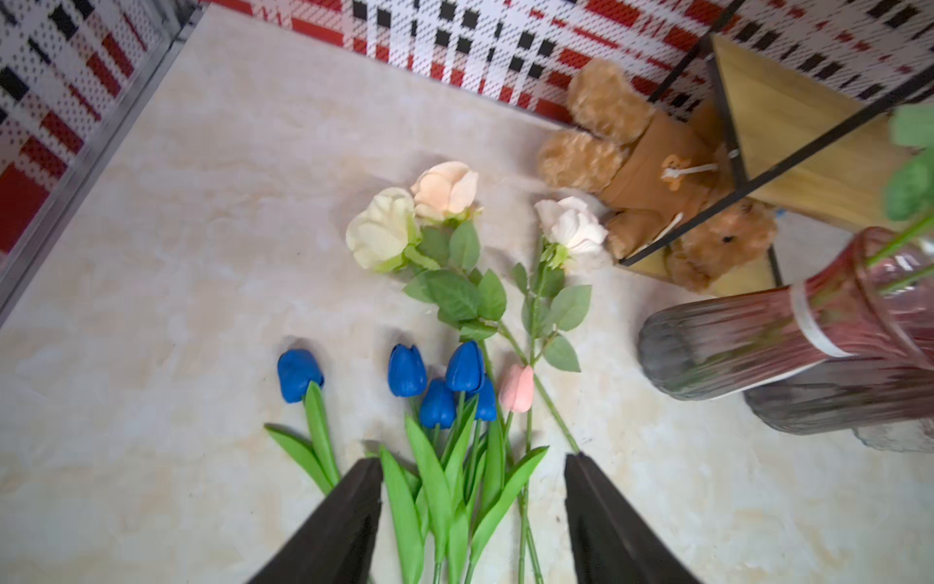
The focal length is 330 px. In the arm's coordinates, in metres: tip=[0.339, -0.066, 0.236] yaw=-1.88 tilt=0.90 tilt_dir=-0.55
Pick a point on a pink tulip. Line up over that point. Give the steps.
Pink tulip: at (517, 392)
Spot straight below the gripper: (400, 448)
Offset right in the picture ≈ 0.104 m
Offset up in the picture ≈ 0.045 m
Picture right, in the arm's axes = (cos(yaw), sin(yaw)) = (cos(-1.88), sin(-1.88)) = (-0.304, -0.953)
Picture up, in the arm's axes = (-sin(yaw), cos(yaw)) = (0.953, -0.304)
Move = offset right × picture right + offset up × picture up = 0.104 × (-0.304, -0.953) + 0.045 × (0.953, -0.304) = (0.011, -0.113) m
Target = tip + move = (0.339, -0.066) + (0.011, -0.113) = (0.350, -0.179) m
Distance to move = √(0.011² + (-0.113)²) = 0.114 m
Lined up before moving (within 0.02 m)? 0.114 ≥ 0.02, so no
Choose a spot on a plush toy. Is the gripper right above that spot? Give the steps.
Plush toy: at (643, 161)
Spot straight below the gripper: (400, 448)
Offset right in the picture ≈ 0.252 m
Offset up in the picture ≈ 0.288 m
Picture right, in the arm's axes = (cos(yaw), sin(yaw)) = (cos(-1.88), sin(-1.88)) = (-0.304, -0.953)
Picture up, in the arm's axes = (-sin(yaw), cos(yaw)) = (0.953, -0.304)
Move = offset right × picture right + offset up × picture up = 0.252 × (-0.304, -0.953) + 0.288 × (0.953, -0.304) = (0.198, -0.328) m
Target = tip + move = (0.339, -0.066) + (0.198, -0.328) = (0.537, -0.394) m
Distance to move = √(0.198² + (-0.328)²) = 0.383 m
Lined up (within 0.02 m)? 0.383 ≥ 0.02, so no
